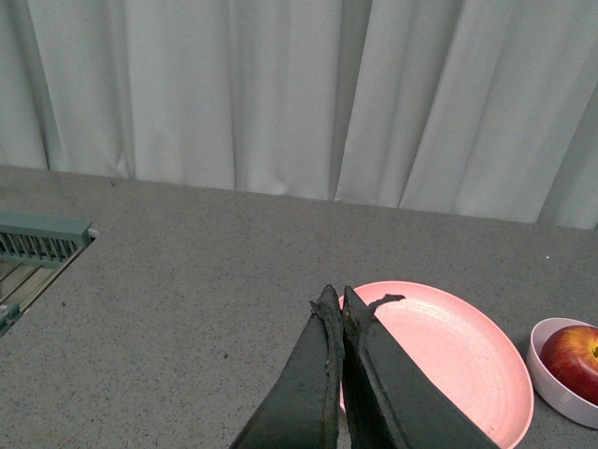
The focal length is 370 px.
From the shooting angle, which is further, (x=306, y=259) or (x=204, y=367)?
(x=306, y=259)

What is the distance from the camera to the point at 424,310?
1.584 feet

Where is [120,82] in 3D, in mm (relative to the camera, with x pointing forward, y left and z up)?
(664, 320, 265)

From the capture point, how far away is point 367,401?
0.072 metres

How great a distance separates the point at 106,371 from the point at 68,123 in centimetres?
52.5

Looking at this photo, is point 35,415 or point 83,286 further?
point 83,286

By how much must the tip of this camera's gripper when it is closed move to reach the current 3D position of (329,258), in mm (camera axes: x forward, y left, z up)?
(476, -37, -25)

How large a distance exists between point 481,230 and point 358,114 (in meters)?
0.309

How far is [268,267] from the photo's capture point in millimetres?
552

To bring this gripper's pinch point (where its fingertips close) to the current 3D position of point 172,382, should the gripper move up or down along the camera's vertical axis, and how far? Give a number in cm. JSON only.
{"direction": "down", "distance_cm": 14.1}

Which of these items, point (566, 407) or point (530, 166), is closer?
point (566, 407)

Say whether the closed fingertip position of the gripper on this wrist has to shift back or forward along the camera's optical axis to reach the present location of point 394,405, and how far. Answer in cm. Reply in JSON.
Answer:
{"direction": "back", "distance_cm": 4.0}

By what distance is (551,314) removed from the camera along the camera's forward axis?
514mm

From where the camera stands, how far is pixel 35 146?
0.755 m

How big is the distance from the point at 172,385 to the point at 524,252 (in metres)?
0.588

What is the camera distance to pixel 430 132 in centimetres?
61.9

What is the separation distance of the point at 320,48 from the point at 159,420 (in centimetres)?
54.6

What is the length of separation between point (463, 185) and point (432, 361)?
38.6 cm

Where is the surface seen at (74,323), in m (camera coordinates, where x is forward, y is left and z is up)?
(0.448, 0.271, -0.112)

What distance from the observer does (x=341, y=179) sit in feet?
2.289

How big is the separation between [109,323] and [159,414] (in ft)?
0.480

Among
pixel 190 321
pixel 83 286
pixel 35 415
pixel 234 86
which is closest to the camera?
pixel 35 415

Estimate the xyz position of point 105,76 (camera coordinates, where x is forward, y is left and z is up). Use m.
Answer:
(0.661, 0.346, 0.275)

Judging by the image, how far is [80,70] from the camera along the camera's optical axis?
2.123ft

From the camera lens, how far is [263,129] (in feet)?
2.207

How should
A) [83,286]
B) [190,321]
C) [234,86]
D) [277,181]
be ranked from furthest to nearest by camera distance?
[277,181], [234,86], [83,286], [190,321]

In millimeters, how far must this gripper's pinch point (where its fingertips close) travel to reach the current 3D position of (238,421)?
314
